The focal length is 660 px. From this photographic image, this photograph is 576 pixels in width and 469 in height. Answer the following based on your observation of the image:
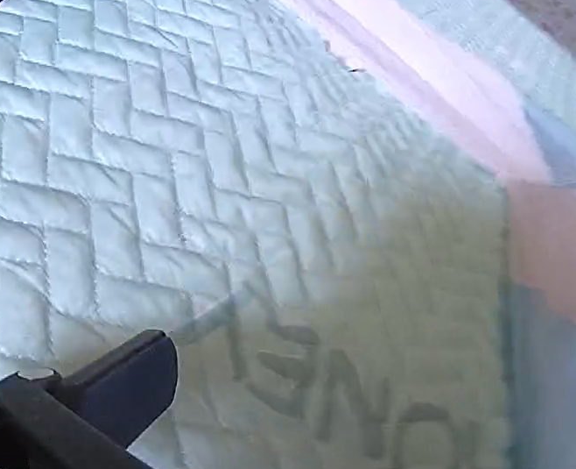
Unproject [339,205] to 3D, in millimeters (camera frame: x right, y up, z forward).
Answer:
(21, 12, 270)

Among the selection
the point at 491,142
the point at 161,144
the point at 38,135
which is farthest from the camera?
the point at 491,142

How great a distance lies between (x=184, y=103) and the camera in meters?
0.256

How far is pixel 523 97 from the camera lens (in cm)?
54.8

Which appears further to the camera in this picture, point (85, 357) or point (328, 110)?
point (328, 110)

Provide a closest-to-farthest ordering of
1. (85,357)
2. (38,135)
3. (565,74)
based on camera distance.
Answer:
1. (85,357)
2. (38,135)
3. (565,74)

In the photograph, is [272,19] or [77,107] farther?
[272,19]

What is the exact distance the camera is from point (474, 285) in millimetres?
288

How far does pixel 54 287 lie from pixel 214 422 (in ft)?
0.180

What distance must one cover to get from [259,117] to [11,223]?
136mm

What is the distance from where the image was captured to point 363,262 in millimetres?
253

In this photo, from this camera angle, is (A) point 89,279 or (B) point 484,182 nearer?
(A) point 89,279

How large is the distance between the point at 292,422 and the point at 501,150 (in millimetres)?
302

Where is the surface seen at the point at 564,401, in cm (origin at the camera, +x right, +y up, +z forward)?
(11.6, -7.4, 25.8)

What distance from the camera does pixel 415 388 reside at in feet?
0.724

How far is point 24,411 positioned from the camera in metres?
0.088

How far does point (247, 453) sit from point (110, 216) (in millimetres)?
81

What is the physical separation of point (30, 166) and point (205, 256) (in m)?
0.062

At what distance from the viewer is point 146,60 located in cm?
26.3

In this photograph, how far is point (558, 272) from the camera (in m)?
0.334

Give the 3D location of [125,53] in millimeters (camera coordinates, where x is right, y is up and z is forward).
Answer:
(-68, 72, 258)

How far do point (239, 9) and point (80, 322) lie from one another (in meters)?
0.235

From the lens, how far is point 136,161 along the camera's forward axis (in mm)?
218
